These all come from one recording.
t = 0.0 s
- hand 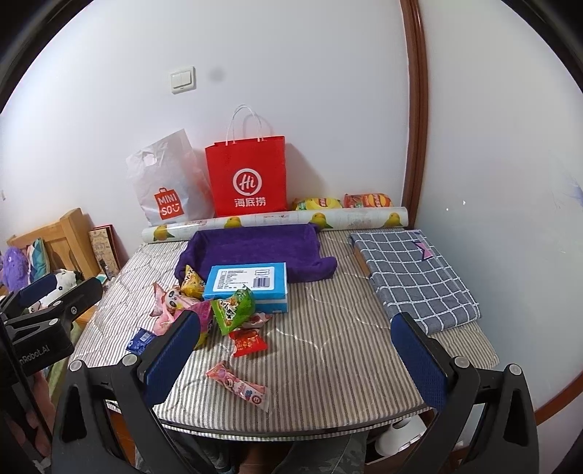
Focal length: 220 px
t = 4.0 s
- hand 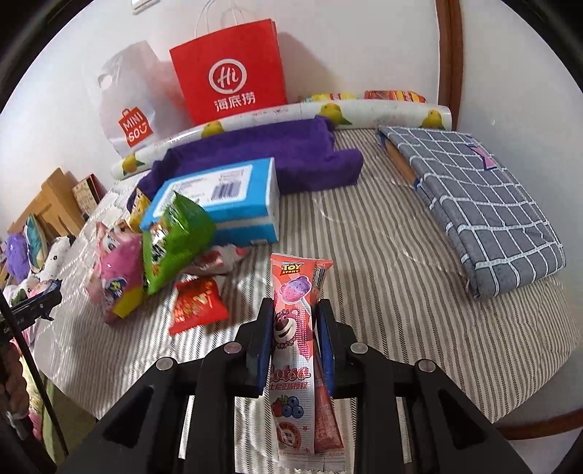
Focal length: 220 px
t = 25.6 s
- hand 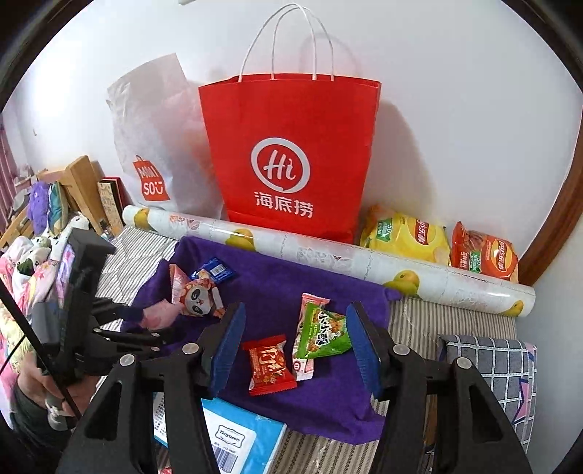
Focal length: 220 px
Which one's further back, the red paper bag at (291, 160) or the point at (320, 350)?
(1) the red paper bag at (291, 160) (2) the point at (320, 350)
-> (1) the red paper bag at (291, 160)
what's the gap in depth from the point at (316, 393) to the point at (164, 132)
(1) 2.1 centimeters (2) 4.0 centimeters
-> (2) 4.0 centimeters
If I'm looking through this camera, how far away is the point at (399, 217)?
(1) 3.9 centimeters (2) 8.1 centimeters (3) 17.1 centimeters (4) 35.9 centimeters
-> (4) 35.9 centimeters
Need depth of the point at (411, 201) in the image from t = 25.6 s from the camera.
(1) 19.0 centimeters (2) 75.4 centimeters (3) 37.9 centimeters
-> (3) 37.9 centimeters
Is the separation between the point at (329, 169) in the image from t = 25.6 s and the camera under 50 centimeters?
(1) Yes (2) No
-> (1) Yes
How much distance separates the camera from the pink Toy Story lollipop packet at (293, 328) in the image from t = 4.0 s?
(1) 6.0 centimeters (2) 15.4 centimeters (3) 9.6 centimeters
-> (3) 9.6 centimeters
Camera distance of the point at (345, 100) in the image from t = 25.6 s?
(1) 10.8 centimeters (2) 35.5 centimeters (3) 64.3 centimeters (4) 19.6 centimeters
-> (4) 19.6 centimeters
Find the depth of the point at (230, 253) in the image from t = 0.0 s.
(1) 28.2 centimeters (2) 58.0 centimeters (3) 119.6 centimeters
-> (2) 58.0 centimeters
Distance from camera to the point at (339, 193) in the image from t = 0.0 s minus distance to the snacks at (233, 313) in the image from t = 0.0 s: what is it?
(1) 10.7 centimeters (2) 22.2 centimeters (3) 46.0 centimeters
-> (3) 46.0 centimeters
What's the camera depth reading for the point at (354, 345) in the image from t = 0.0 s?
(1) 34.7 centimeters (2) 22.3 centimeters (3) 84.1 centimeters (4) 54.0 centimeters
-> (1) 34.7 centimeters
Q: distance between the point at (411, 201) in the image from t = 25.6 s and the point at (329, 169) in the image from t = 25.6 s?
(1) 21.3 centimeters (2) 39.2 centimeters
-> (1) 21.3 centimeters
